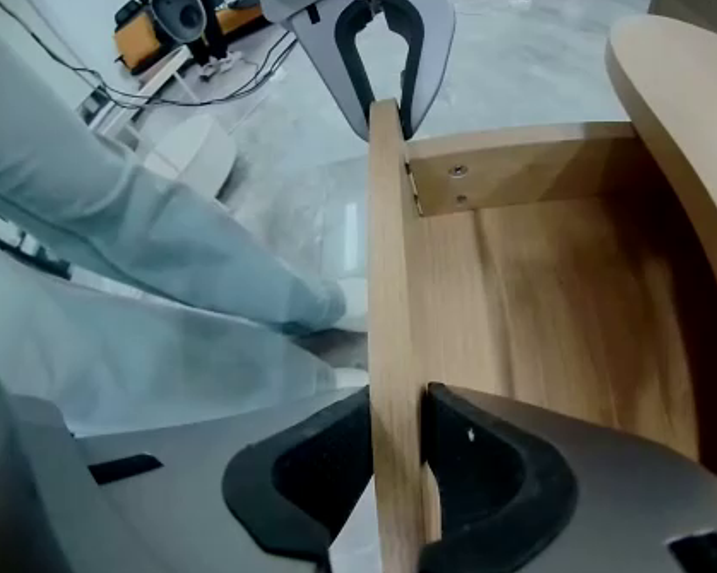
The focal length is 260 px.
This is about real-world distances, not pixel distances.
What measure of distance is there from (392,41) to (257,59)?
1.060 metres

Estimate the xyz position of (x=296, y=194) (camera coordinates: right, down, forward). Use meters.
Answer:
(-0.188, -0.268, 0.737)

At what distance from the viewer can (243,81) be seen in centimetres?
125.5

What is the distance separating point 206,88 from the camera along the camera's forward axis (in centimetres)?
145.7

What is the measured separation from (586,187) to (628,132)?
0.173 ft

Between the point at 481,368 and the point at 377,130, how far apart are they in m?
0.155

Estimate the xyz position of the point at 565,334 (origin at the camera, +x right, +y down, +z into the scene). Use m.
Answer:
(0.127, 0.033, 0.129)

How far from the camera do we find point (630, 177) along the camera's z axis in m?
0.125

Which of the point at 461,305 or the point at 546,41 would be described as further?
the point at 546,41

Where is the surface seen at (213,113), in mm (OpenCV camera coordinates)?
(-847, -921, 1199)

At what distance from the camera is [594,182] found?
0.131 meters

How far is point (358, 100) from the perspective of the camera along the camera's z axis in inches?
5.52

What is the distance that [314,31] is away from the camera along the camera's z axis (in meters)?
0.115

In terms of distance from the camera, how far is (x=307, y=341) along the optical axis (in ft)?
1.946

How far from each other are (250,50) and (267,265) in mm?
2279

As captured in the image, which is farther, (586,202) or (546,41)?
(546,41)

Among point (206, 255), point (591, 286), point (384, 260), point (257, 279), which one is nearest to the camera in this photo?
point (384, 260)

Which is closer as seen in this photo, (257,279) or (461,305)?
(461,305)

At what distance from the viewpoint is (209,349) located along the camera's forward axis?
1.076 feet

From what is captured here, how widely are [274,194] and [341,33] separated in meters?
0.714

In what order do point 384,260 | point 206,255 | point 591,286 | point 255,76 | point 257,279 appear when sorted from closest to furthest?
point 384,260 < point 591,286 < point 206,255 < point 257,279 < point 255,76

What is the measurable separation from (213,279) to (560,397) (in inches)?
16.49

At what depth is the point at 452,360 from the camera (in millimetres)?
148
